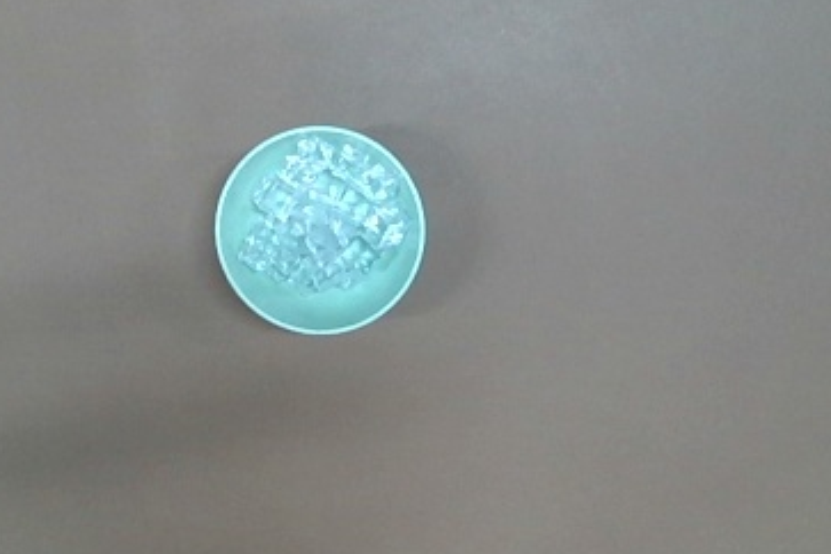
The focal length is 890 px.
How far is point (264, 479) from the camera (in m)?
0.650
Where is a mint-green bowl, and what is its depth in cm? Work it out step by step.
Position in the image: (339, 310)
Endpoints: (216, 230), (424, 230)
Span in pixels = 424 - 216 = 208 px
True span ≈ 13.5 cm
Depth = focal length × true span / span in pixels = 890 × 13.5 / 208 = 57.8 cm
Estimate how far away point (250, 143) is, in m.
0.609
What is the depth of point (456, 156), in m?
0.611
